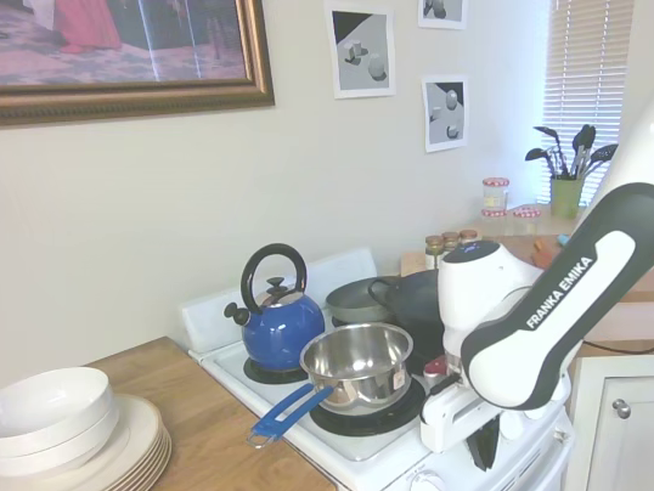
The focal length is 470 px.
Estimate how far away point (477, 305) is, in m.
0.545
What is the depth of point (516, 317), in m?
0.431
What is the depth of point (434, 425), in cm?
59.0
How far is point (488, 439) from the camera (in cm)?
68.2
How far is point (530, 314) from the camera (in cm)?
42.0
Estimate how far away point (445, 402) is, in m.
0.589
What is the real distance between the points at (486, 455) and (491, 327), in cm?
31.2
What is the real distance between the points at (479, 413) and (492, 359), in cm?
21.1
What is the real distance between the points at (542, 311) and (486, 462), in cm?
36.3
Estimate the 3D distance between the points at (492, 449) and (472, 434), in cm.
5.3
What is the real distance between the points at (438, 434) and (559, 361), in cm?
22.4
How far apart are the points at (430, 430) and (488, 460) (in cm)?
15.0
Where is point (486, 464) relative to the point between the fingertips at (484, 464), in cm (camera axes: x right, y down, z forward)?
0.0, -0.6, -1.7
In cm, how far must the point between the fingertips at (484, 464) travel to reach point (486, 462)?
2.2
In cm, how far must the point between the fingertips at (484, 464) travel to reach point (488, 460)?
2.3
